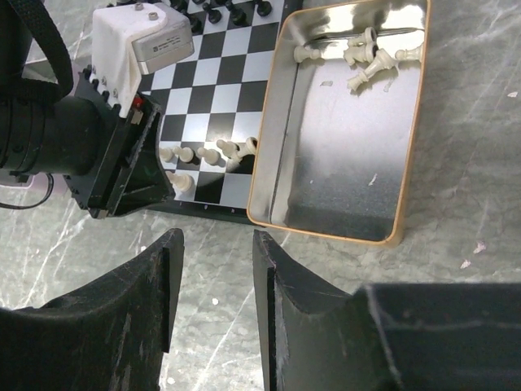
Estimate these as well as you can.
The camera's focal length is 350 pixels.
(1) How far to the side of the end effector does the board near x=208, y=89 lie? [centimeters]
Solution: 1.9 cm to the left
(2) Which way should I jog the tool to line it up with the small cream chessman near x=383, y=63, left or right?
a. left b. right
Solution: b. right
(3) Estimate the left/right move needed to align the gripper with the tan tray near x=335, y=138.
a. 10.0 cm to the right b. 10.0 cm to the left
Solution: a. 10.0 cm to the right
(4) Along the approach axis, how far is the small cream chessman near x=383, y=63 ahead of the jaws?
a. 19.2 cm b. 40.4 cm
Solution: a. 19.2 cm
